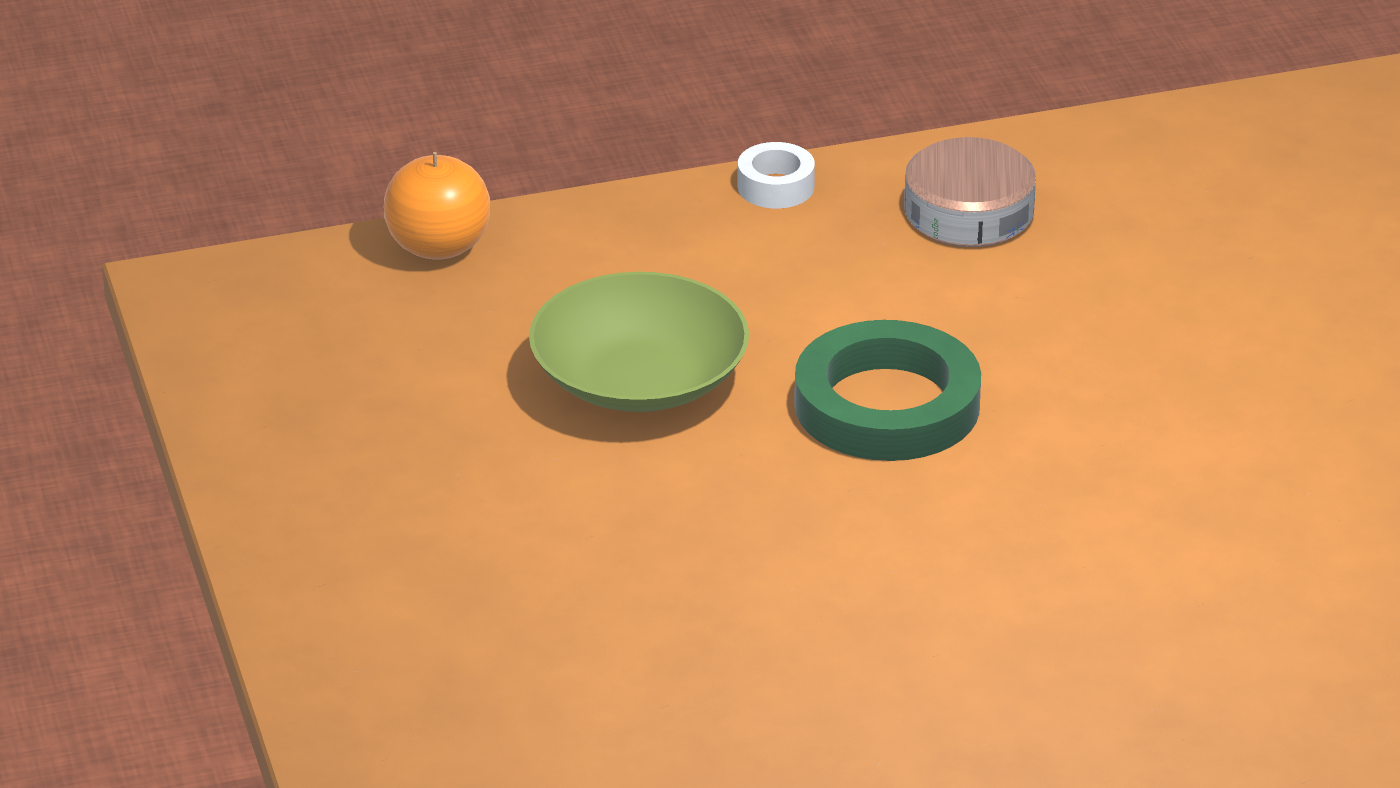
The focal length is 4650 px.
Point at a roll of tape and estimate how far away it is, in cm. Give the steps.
Location: (887, 426)
Endpoints: (795, 390), (980, 390)
Size in pixels = 980 - 795 = 185 px
Actual size ~ 11.3 cm
Distance = focal length * actual size / size in pixels = 4650 * 11.3 / 185 = 284.0 cm
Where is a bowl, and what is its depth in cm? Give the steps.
Location: (639, 340)
Endpoints: (530, 342), (747, 342)
Size in pixels = 747 - 530 = 217 px
Actual size ~ 13.5 cm
Distance = focal length * actual size / size in pixels = 4650 * 13.5 / 217 = 289.3 cm
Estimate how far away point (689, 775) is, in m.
2.596
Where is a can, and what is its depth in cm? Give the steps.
Location: (969, 192)
Endpoints: (905, 192), (1034, 192)
Size in pixels = 1034 - 905 = 129 px
Actual size ~ 8.4 cm
Distance = focal length * actual size / size in pixels = 4650 * 8.4 / 129 = 302.8 cm
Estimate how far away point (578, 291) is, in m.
2.924
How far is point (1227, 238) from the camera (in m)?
3.024
